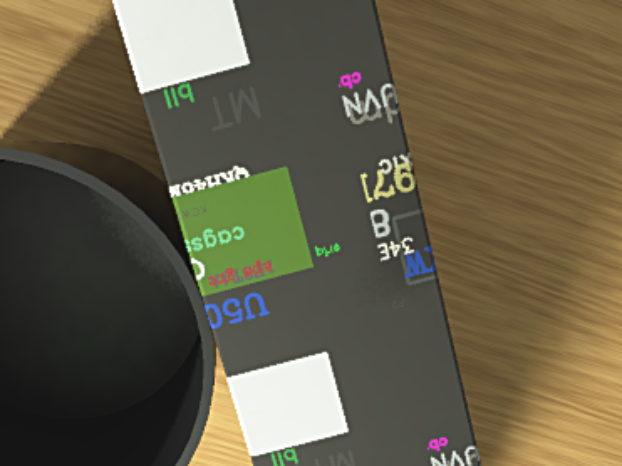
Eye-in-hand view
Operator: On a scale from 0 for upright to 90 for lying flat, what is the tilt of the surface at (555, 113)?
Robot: 90°
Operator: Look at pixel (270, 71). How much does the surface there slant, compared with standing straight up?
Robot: 90°
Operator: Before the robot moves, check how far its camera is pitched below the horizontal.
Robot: 79°
